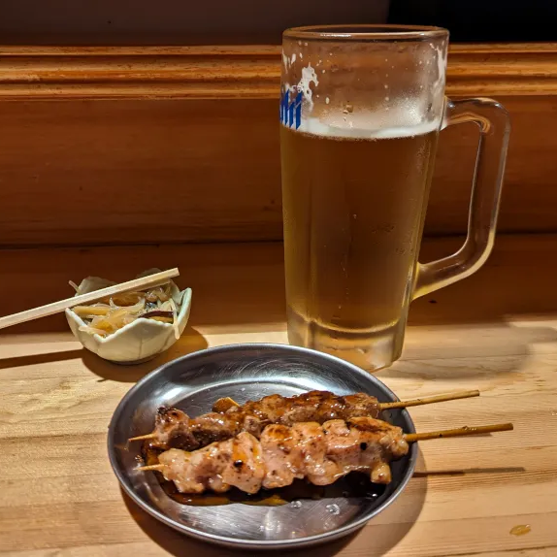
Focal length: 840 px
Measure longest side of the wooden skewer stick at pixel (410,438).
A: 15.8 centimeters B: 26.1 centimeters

A

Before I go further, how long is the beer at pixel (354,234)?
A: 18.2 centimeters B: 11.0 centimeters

B

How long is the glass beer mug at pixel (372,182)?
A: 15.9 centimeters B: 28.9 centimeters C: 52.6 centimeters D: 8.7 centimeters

A

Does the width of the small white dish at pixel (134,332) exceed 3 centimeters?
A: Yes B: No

A

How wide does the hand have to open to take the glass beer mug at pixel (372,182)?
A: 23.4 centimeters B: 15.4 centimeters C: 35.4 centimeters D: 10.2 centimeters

D

